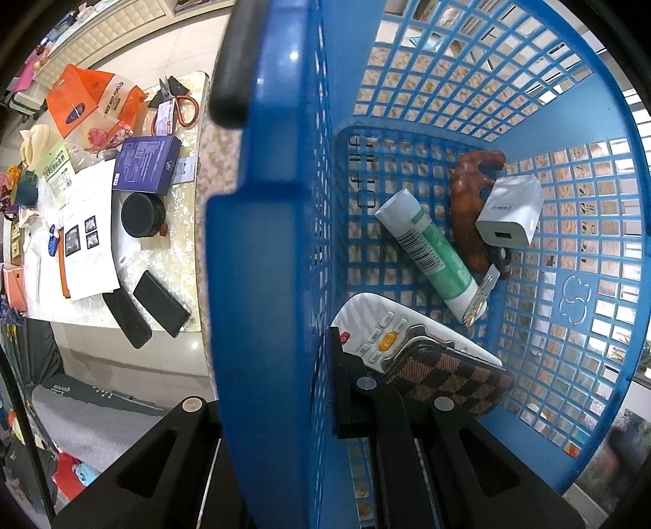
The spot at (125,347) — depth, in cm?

Looking through the camera, the spot at (125,347) is about 93.9 centimetres away.

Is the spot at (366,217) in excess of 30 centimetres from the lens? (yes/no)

No.

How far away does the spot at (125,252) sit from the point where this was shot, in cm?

The z-distance from the camera to the spot at (125,252) is 41.6 centimetres.

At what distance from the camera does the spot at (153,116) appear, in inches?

The spot at (153,116) is at a depth of 15.1 inches.

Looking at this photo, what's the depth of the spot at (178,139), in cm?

From the lens, the spot at (178,139) is about 38.8 centimetres away.

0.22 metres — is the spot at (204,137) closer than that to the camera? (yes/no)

Yes.

